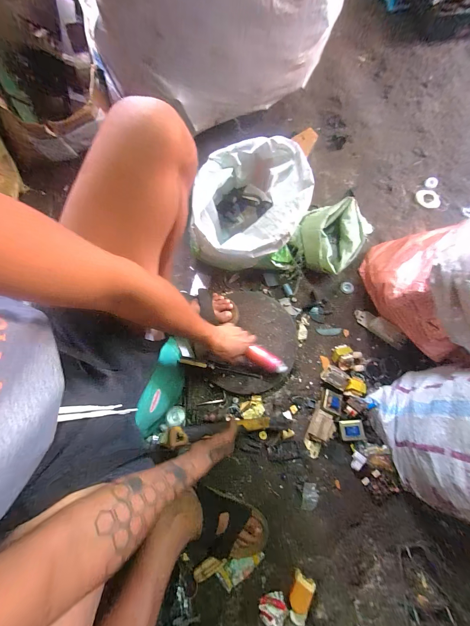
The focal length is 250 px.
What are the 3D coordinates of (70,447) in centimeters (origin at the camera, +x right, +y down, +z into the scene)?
(-21.0, 17.2, 32.1)

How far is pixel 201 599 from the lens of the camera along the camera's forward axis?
0.50 meters

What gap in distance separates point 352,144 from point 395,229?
31.1 cm

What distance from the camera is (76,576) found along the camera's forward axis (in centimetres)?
24.1

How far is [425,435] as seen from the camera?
429 millimetres

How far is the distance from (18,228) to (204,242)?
45.0cm

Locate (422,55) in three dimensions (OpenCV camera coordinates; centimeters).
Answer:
(63.1, -87.0, 84.7)

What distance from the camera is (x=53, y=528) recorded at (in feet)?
0.85

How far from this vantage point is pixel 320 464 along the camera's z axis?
591mm

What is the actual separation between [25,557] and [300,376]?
0.55m

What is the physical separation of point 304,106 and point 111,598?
1.25 meters

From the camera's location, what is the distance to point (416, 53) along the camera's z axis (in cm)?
84.6

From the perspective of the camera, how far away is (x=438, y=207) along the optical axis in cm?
75.9

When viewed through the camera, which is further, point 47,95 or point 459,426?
point 47,95

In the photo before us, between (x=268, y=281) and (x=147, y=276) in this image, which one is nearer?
(x=147, y=276)

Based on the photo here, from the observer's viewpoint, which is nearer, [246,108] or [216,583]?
[216,583]

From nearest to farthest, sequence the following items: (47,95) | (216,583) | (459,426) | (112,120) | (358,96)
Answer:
1. (112,120)
2. (459,426)
3. (216,583)
4. (47,95)
5. (358,96)

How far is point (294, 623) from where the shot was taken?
1.653 ft

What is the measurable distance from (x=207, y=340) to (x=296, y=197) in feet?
1.17

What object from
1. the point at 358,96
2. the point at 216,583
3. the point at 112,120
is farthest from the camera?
the point at 358,96

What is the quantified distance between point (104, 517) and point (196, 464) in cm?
17.4

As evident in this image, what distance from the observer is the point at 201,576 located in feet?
1.66

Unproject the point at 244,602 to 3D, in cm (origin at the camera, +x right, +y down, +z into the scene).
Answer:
(1.9, 59.7, 51.8)
